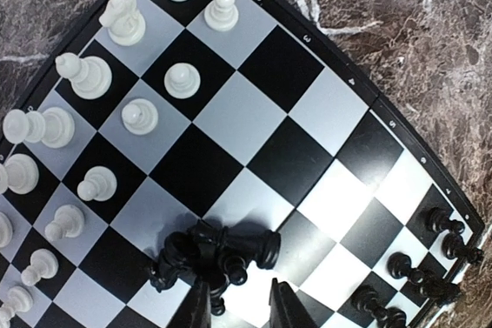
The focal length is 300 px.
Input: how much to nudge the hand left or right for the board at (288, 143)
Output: Right: 0.9 in
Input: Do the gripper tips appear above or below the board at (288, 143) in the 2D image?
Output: Below
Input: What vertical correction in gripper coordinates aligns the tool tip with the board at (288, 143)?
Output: Up: 1.1 in
